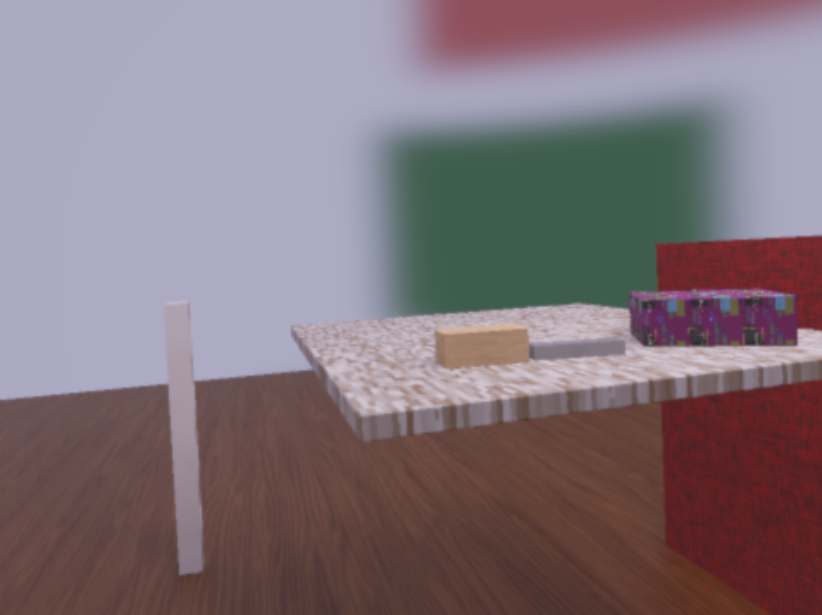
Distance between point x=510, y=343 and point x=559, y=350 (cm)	7.9 cm
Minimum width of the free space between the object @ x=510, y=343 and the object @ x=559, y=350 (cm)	1.1 cm
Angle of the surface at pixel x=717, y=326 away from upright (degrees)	0 deg
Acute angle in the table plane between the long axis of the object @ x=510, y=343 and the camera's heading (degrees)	78 deg
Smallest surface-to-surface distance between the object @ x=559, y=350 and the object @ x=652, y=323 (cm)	6.1 cm
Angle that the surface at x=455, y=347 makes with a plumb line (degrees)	0 deg
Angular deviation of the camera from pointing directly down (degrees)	85 deg
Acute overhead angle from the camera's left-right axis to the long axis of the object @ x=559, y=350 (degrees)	5 deg
